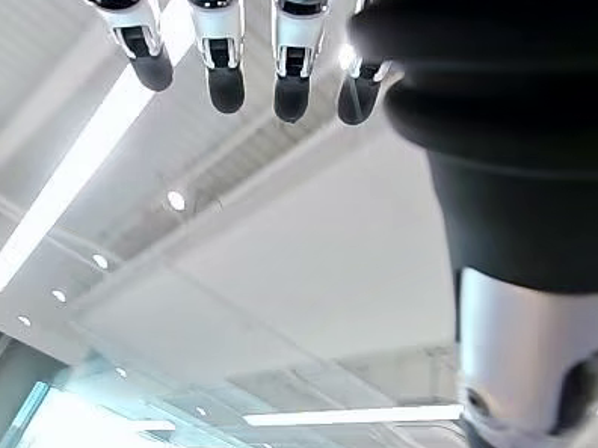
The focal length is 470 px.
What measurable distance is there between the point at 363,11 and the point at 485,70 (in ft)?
0.057

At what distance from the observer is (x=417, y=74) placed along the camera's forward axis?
0.063 metres

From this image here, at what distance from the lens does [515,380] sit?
0.247 feet

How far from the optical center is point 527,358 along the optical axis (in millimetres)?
73

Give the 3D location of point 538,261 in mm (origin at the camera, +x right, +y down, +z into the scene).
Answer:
(32, 5, 66)

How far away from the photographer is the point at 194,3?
139mm

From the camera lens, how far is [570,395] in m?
0.076

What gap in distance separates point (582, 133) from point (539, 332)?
29 millimetres

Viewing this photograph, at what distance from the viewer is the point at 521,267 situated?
69 millimetres

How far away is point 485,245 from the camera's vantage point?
0.071m

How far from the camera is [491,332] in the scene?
7.6 centimetres

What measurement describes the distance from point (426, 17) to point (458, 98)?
0.035ft

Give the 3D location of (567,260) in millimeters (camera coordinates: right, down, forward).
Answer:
(34, 5, 64)

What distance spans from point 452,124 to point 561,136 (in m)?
0.012

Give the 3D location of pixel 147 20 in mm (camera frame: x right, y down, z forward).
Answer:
(-47, -63, 144)

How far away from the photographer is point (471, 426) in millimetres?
91

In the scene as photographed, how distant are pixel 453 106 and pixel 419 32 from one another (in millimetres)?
10
